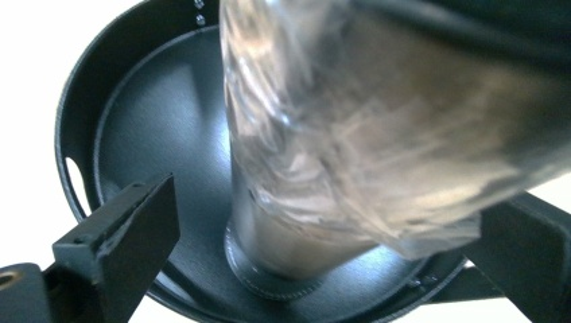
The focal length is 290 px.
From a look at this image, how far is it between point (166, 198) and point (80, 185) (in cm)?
11.7

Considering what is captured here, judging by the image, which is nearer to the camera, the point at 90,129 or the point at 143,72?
the point at 90,129

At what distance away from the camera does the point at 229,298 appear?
5.91 inches

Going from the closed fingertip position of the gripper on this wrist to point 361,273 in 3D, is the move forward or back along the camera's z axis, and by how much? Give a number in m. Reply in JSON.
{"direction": "forward", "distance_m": 0.054}

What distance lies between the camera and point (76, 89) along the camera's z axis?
169 millimetres

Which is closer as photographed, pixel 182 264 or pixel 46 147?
pixel 182 264

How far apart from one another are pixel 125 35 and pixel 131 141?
73 mm

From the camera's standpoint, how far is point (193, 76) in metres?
0.220

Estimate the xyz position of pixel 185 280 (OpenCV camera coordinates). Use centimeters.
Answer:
(-5.2, 6.2, 15.2)

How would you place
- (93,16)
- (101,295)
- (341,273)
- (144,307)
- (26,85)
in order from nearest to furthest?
1. (101,295)
2. (144,307)
3. (341,273)
4. (26,85)
5. (93,16)

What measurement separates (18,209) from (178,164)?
88 mm

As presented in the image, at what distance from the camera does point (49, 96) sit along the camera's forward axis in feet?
0.653

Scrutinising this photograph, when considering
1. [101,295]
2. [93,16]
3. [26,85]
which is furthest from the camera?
[93,16]

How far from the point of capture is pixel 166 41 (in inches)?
8.87

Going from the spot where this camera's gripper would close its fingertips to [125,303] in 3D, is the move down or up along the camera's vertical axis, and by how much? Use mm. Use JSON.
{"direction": "down", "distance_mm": 24}

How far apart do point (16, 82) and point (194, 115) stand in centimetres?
12.3

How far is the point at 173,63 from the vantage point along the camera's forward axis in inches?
8.71

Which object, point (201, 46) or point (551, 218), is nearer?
point (551, 218)

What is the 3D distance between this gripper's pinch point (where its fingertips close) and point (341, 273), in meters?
0.081

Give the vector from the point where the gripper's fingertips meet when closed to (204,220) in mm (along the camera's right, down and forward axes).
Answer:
(-57, 28, 60)

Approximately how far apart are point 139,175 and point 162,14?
119 millimetres

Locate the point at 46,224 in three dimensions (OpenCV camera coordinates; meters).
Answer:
(-0.131, 0.035, 0.160)

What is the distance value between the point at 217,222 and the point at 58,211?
0.089 m

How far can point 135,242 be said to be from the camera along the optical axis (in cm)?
6.5

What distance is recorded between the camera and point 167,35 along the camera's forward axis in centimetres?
22.3

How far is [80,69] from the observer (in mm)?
170

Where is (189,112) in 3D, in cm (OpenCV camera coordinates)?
(-6.7, -3.4, 20.5)
